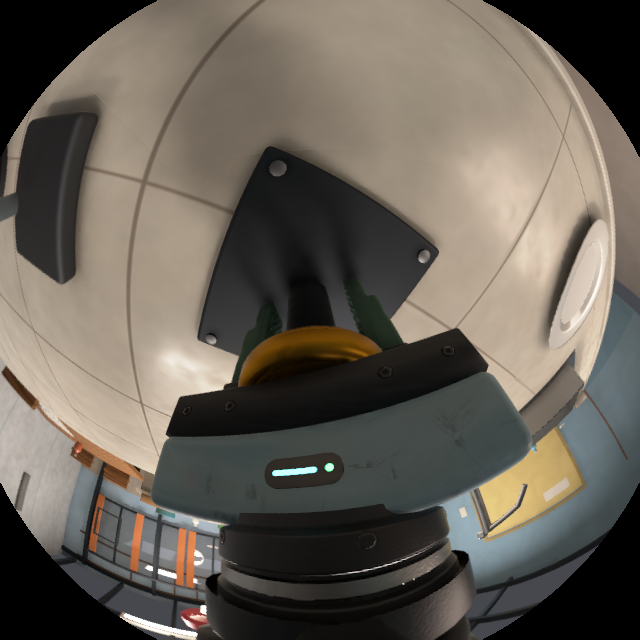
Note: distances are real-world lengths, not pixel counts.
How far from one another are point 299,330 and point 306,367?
0.012 meters

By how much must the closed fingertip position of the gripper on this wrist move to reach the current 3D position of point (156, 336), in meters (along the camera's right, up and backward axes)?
(-0.153, -0.028, -0.016)

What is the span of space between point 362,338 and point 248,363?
0.039 metres

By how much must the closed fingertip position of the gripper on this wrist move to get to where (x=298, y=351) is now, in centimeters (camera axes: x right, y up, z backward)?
(0.0, -2.2, 8.9)

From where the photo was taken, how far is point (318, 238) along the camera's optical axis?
129 millimetres

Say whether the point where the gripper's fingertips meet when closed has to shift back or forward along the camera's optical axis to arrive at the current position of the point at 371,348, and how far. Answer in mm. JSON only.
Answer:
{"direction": "back", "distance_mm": 83}

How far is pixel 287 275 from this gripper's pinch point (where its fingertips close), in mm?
26

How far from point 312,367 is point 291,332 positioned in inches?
0.51

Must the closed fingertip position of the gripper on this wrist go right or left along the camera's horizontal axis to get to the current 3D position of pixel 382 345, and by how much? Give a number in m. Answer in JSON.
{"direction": "right", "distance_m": 0.031}

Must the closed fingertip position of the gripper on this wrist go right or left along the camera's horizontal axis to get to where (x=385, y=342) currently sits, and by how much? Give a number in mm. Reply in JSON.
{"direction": "right", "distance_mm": 33}

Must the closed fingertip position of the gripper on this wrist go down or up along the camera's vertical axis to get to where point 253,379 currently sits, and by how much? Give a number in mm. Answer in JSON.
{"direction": "down", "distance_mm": 32}

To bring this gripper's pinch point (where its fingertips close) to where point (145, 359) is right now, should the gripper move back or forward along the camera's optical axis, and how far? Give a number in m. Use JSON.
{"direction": "forward", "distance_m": 0.031}

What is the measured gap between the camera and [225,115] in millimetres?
82

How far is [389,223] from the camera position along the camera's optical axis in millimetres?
125

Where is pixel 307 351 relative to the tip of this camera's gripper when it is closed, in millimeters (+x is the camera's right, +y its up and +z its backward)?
(2, -22, 89)

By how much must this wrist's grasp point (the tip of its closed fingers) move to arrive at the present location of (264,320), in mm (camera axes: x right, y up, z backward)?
(-28, -13, 22)

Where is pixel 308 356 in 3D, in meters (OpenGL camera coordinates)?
(-0.003, -0.011, -0.064)

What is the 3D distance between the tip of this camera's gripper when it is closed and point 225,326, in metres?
0.071

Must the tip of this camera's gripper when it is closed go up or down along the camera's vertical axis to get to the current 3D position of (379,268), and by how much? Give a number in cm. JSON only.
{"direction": "up", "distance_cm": 2.3}

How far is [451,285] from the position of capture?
0.164 meters
